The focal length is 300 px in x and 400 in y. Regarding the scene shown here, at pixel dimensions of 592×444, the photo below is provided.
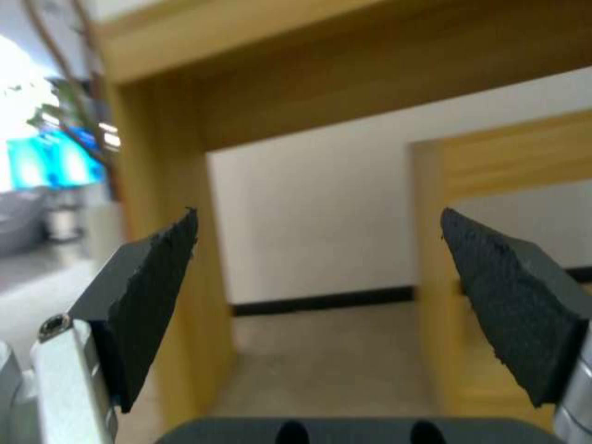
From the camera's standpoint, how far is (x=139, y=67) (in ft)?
2.080

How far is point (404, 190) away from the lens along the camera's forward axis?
1.161 meters

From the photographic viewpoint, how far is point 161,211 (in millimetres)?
706

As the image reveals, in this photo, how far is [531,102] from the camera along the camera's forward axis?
1017 mm

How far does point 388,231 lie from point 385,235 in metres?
0.020

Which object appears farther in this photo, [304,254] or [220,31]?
[304,254]

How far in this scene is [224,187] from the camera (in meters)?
1.342

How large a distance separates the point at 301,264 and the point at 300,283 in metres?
0.066

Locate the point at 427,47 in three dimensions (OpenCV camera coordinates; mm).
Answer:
(339, -339, 764)

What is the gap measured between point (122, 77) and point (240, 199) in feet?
2.358

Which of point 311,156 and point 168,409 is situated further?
point 311,156

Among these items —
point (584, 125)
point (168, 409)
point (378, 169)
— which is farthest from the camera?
point (378, 169)

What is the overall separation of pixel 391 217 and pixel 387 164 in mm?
159

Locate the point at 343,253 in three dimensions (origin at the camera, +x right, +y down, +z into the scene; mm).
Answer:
(196, 97, 1258)

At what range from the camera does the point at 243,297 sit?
1.403 metres

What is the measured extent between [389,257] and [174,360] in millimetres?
844

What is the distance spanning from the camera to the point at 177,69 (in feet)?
2.219

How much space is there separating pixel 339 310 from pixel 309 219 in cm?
32.9

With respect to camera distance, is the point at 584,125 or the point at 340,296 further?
the point at 340,296

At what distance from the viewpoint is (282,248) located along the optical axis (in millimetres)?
1320

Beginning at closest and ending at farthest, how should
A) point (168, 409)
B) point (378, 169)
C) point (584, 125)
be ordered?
1. point (584, 125)
2. point (168, 409)
3. point (378, 169)

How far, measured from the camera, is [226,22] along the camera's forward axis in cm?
57.3

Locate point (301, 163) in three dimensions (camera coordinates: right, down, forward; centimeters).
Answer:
(2.0, -18.3, 124.7)
